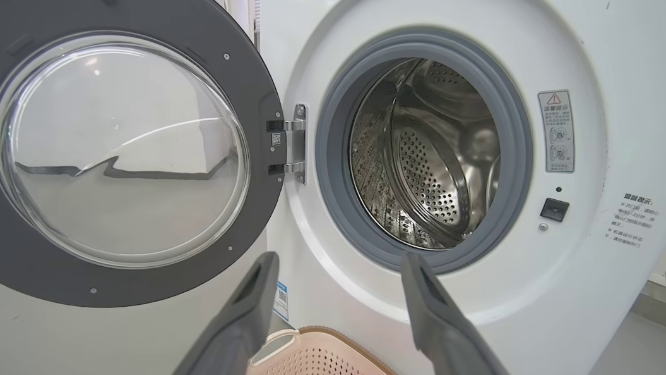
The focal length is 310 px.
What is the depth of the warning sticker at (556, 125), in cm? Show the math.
Physical size ≈ 8.0 cm
Opposite edges: (553, 91), (562, 171)
Apparent size = √((562 - 553)² + (171 - 91)²) = 81 px
Distance = focal length × physical size / apparent size = 310 × 8.0 / 81 = 30.6 cm
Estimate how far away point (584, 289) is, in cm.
30.4
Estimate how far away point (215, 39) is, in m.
0.411
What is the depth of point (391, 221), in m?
0.737
